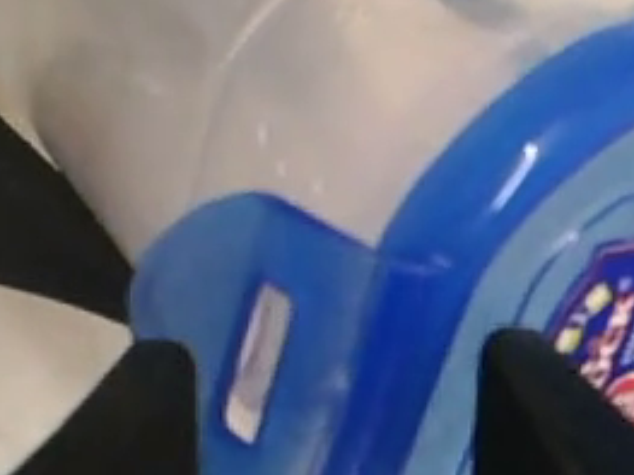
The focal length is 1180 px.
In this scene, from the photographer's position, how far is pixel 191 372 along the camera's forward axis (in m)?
0.110

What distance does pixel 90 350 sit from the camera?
28.0 cm

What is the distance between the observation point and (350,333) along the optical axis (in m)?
0.113

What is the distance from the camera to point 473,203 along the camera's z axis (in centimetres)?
10.7

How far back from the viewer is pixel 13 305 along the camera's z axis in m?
0.274
